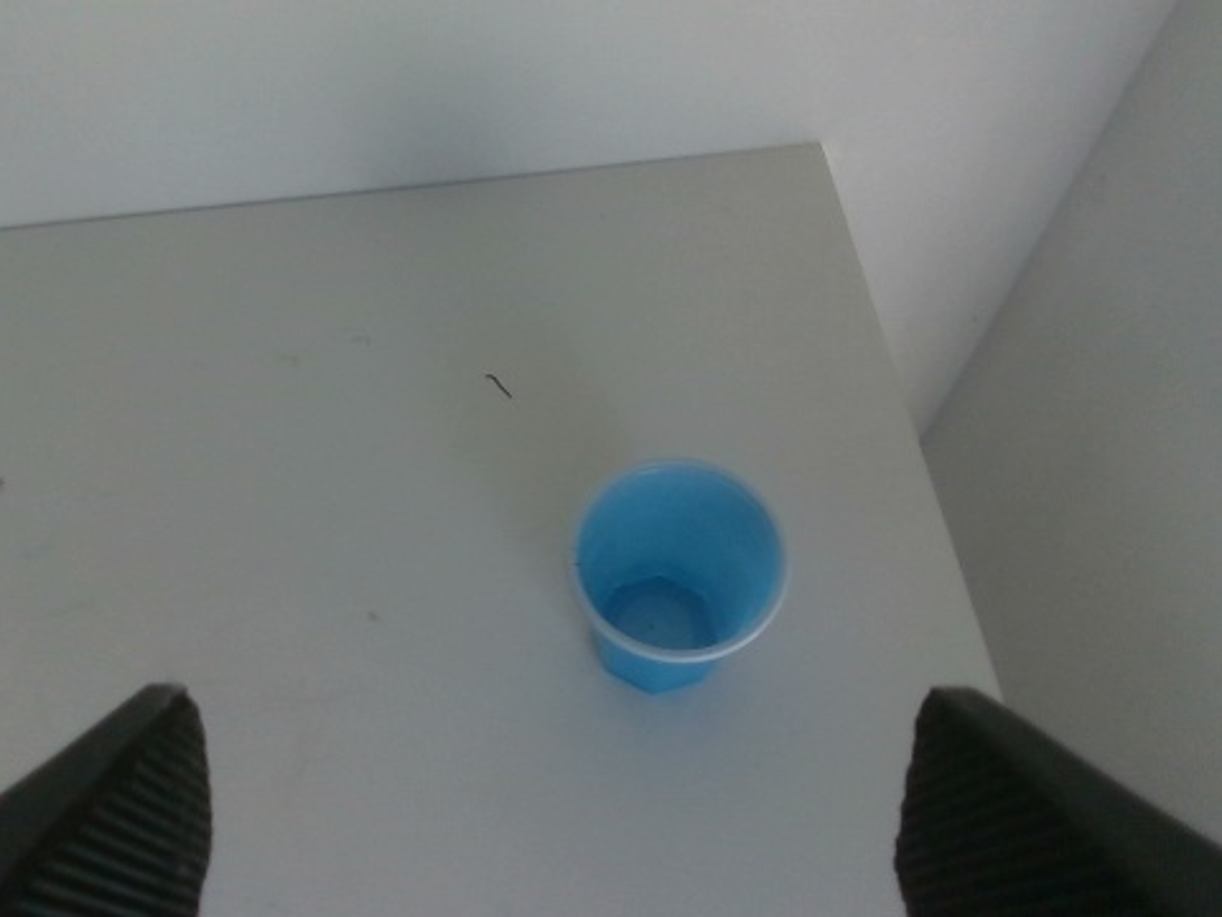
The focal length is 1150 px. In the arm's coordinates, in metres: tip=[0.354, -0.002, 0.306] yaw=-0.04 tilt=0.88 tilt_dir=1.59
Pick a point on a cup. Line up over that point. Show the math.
Cup: at (681, 574)
Spot straight below the gripper: below the picture
Offset right in the picture: about 0.043 m
Offset up in the picture: about 0.152 m
Picture right, in the arm's axes = (cos(yaw), sin(yaw)) = (cos(-0.04), sin(-0.04)) = (0.999, -0.040)
Picture up, in the arm's axes = (-sin(yaw), cos(yaw)) = (0.040, 0.999)
Move = offset right * picture right + offset up * picture up = 0.043 * (0.999, -0.040) + 0.152 * (0.040, 0.999) = (0.049, 0.150) m
Target = tip + move = (0.354, -0.002) + (0.049, 0.150) = (0.403, 0.148) m
Distance to move = sqrt(0.049^2 + 0.150^2) = 0.158 m
Lined up before the move (within 0.02 m)? 0.158 >= 0.02, so no
